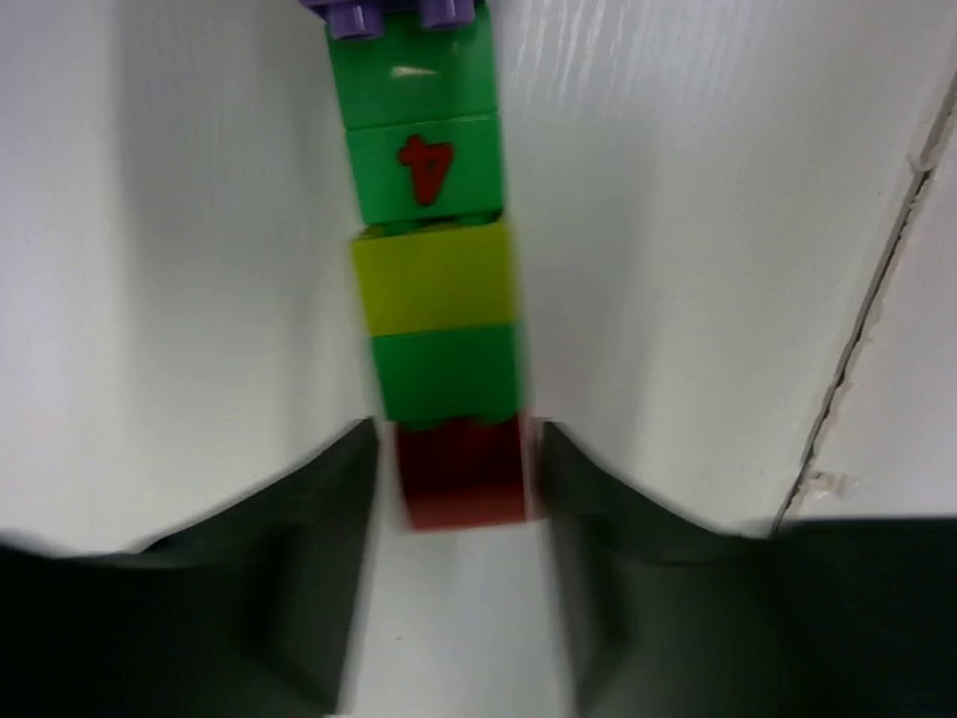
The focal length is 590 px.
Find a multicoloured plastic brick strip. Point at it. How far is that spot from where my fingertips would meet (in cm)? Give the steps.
Where the fingertips would meet: pixel (457, 432), depth: about 14.9 cm
Multicoloured plastic brick strip: pixel (413, 63), depth: about 10.6 cm
Ahead = object depth - fingertip depth = 10.6 - 14.9 = -4.3 cm
Right of the fingertips: about -0.6 cm
Down from the fingertips: about -7.3 cm
Total distance = sqrt(ahead^2 + right^2 + down^2) = sqrt((-4.3)^2 + (-0.6)^2 + (-7.3)^2) = 8.5 cm
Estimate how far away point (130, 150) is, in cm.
15.9
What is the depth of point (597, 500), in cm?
9.1
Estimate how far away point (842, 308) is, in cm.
17.9
